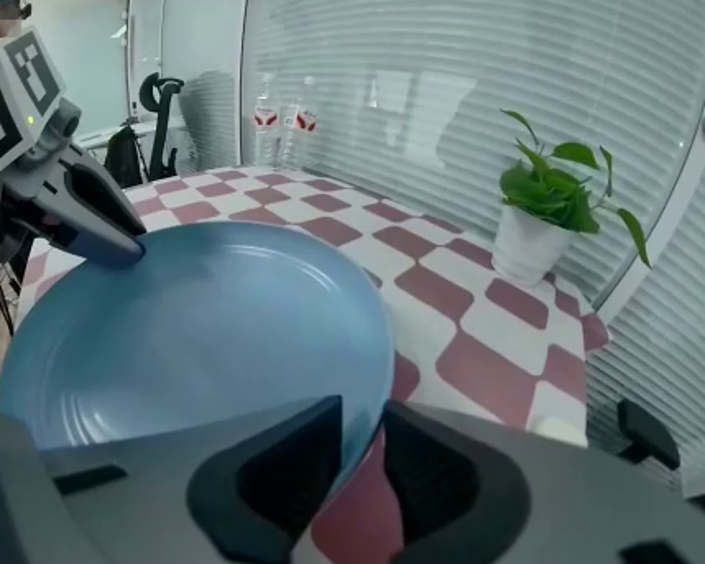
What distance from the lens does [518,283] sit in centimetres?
30.7

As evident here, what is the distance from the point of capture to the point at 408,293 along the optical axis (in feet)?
0.868

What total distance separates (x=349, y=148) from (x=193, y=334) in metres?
0.531

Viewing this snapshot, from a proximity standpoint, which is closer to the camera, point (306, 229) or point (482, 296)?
point (482, 296)

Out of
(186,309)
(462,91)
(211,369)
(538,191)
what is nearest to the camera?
(211,369)

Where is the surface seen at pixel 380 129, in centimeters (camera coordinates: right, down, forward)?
(5.7, -32.6, 47.6)

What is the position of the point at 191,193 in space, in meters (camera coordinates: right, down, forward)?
(-0.314, -0.171, 0.424)

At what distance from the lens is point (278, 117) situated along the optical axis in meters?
0.511

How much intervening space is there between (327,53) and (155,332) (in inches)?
25.47

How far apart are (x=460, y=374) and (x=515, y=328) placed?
10.3 centimetres

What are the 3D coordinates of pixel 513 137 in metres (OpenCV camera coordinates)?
(0.266, -0.243, 0.331)

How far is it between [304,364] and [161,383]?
4.02 inches

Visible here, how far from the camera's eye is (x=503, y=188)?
30.3 centimetres

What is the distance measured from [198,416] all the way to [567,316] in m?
0.405

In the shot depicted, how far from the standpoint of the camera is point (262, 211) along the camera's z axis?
0.387m

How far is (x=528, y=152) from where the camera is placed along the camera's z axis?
25.4 cm

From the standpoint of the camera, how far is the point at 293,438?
0.228 feet

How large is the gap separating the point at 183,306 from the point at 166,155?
1.457 m

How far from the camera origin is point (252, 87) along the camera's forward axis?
0.638 metres

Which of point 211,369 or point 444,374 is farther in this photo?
point 444,374

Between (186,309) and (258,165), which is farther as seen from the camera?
(258,165)

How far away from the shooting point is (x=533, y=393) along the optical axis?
0.173m

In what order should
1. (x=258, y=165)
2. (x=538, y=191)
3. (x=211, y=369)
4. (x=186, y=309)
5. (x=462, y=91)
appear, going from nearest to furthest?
(x=211, y=369)
(x=186, y=309)
(x=538, y=191)
(x=462, y=91)
(x=258, y=165)
